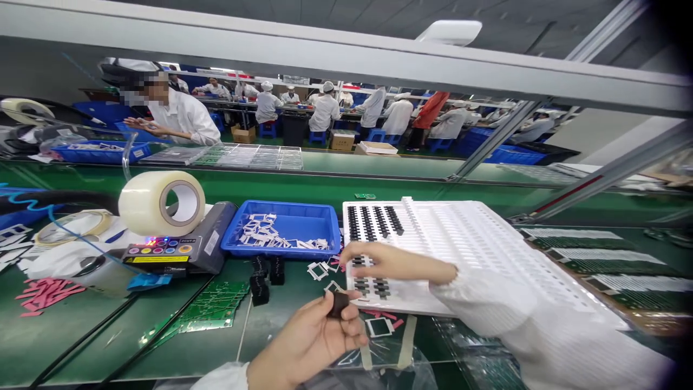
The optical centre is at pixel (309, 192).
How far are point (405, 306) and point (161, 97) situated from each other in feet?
4.80

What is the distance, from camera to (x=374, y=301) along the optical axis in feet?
0.94

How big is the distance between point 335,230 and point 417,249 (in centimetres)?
18.4

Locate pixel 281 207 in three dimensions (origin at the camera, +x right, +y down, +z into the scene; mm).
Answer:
(-82, 59, 493)

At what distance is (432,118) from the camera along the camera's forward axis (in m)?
3.31

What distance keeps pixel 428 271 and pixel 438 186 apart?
0.93 m

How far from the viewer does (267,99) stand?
2864mm

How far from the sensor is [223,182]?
53.14 inches

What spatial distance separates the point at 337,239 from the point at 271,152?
2.653ft

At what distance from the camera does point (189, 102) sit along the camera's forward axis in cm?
96.2

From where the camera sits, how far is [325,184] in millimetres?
1298

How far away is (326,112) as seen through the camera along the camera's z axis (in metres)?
2.99

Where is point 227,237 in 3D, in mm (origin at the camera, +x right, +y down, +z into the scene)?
(-177, 130, 365)

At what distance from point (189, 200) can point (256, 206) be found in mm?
202

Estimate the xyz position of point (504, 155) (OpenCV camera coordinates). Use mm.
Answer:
(2870, -716, 2463)

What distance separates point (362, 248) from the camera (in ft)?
0.84

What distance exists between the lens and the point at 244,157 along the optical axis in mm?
898
